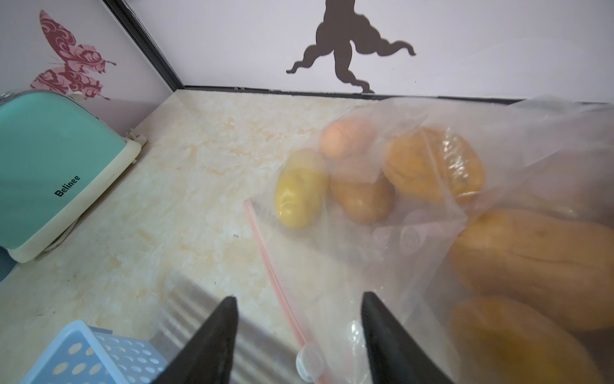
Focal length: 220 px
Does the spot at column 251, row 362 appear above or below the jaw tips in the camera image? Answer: Below
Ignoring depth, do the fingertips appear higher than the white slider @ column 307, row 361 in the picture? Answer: Yep
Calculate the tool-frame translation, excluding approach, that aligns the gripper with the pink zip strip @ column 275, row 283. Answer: Left: 2.9 centimeters / down: 11.5 centimeters
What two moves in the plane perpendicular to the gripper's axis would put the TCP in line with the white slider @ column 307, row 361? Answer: Right: 0.6 centimeters / down: 12.8 centimeters
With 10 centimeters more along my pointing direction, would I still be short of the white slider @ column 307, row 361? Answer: Nope
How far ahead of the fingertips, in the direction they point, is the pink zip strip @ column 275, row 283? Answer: Roughly 11.0 centimeters
